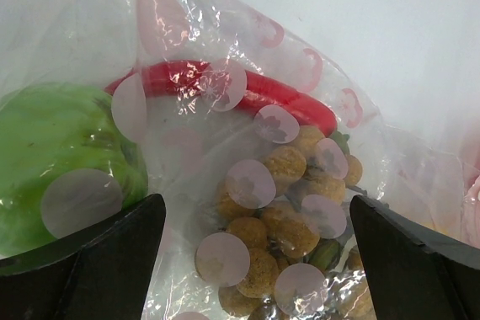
Measure longest side of the tan potato at pixel (248, 229).

1.9 cm

What width must the gripper clear to close on the tan potato at pixel (248, 229)?

1.3 cm

How far does the tan potato at pixel (248, 229) lie from the point of view of this shot?

15.8 cm

how far apart the green round fruit at pixel (54, 130) and the tan potato at pixel (248, 229)

9.1 cm

Let me know the depth of the green round fruit at pixel (54, 130).

12.2 cm

